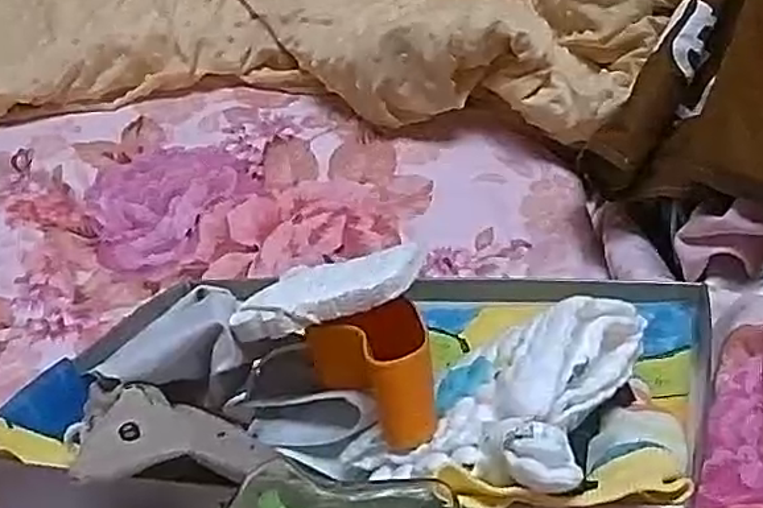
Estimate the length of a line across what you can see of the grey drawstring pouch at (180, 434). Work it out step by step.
Real size ≈ 7.1 cm
Edges: (82, 433), (249, 435)
Size in the image = √((249 - 82)² + (435 - 433)²) = 167 px
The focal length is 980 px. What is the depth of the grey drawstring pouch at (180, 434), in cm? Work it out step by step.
Distance = focal length × real size / size in the image = 980 × 7.1 / 167 = 41.7 cm
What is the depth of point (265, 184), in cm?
74.2
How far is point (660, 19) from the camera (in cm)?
71.0
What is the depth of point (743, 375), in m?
0.46
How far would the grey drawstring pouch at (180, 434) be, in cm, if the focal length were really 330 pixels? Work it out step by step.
Distance = focal length × real size / size in the image = 330 × 7.1 / 167 = 14.0 cm
